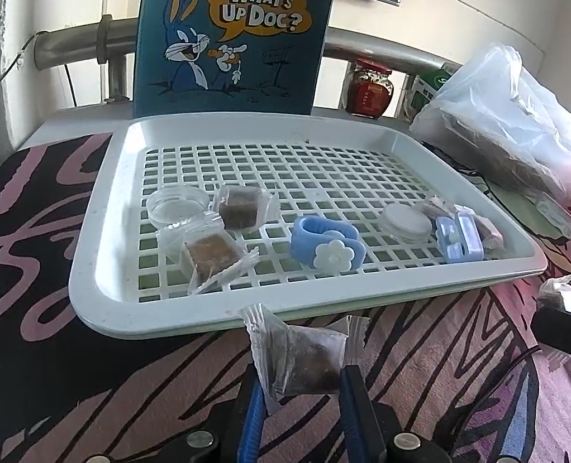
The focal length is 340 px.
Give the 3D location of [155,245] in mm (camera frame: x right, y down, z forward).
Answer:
(-76, 7, 191)

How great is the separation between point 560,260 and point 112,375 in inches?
16.32

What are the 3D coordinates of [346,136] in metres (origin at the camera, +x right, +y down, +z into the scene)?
(0.067, -0.109, 0.374)

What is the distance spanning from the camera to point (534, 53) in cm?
170.3

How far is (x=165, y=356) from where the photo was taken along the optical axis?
0.146 m

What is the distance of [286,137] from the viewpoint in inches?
13.85

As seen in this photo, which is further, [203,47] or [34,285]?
[203,47]

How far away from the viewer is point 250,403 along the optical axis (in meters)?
0.090

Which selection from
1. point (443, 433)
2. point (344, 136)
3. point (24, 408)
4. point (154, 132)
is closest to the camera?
point (24, 408)

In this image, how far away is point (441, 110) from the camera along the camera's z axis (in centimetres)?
46.8

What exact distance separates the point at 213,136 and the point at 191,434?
0.295 metres

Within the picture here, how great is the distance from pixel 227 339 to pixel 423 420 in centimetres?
10.4

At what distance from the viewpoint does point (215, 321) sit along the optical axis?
4.89 inches

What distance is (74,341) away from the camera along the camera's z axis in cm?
14.1

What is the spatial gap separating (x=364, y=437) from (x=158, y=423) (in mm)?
90

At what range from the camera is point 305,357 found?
0.111 meters

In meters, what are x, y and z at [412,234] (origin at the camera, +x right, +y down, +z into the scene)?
(0.087, 0.000, 0.228)

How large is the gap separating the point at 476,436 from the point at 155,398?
0.154 meters

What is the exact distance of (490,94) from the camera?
41.8 cm

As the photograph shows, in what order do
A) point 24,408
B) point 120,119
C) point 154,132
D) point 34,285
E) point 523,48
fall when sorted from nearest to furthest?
point 24,408 < point 34,285 < point 154,132 < point 120,119 < point 523,48

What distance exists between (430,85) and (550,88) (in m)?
2.143

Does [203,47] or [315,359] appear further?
[203,47]
